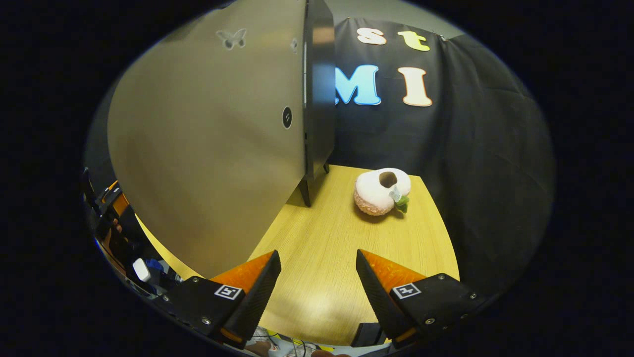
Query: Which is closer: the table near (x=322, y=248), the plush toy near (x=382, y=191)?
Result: The table
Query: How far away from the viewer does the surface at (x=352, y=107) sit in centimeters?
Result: 69.2 cm
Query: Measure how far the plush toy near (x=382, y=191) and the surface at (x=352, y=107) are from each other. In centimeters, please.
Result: 54.2 cm
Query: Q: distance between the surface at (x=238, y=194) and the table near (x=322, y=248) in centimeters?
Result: 25.4 cm
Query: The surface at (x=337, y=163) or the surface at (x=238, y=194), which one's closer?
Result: The surface at (x=238, y=194)
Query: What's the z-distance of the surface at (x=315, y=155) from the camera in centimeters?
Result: 39.0 cm
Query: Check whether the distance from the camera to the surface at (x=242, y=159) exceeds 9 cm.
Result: Yes
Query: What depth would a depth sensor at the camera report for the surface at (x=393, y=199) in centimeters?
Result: 39.3 cm
